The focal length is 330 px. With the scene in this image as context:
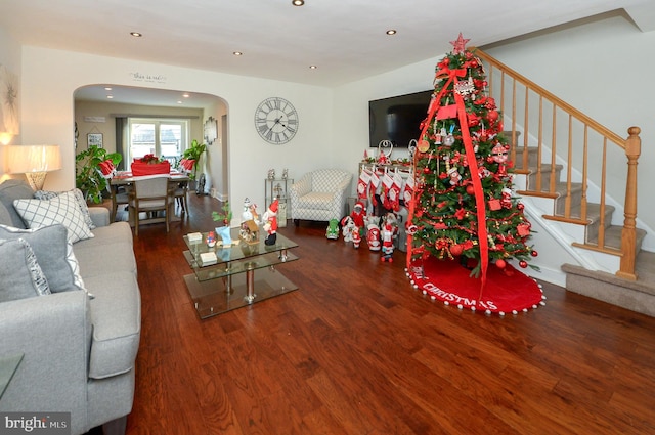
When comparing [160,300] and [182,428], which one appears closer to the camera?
[182,428]

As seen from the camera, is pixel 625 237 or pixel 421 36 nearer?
pixel 625 237

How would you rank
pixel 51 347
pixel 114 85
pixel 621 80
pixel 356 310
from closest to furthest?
pixel 51 347 → pixel 356 310 → pixel 621 80 → pixel 114 85

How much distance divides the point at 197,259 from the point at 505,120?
388cm

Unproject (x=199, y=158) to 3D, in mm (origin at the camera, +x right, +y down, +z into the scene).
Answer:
(-3271, -1512, 8492)

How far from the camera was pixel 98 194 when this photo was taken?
15.2ft

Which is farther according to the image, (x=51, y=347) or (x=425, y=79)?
(x=425, y=79)

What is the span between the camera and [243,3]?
2582mm

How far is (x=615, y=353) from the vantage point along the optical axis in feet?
6.50

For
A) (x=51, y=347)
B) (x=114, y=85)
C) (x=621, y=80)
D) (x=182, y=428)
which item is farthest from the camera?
(x=114, y=85)

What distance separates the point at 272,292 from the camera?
2.79m

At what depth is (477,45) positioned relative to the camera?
3.60m

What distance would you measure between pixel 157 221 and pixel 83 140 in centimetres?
503

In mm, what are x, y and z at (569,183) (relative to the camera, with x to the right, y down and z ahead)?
(2082, -291, 2869)

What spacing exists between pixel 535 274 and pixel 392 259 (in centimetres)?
136

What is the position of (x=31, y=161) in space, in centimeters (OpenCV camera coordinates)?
(-265, -50, 299)

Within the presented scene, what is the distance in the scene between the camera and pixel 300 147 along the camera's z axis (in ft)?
18.5

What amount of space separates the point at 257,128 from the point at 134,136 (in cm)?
561

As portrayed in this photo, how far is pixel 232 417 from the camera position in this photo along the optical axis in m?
1.50

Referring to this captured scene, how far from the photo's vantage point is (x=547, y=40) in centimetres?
376

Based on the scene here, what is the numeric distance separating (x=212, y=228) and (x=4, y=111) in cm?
261

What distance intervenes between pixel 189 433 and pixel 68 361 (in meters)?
0.57

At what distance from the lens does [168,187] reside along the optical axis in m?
4.93
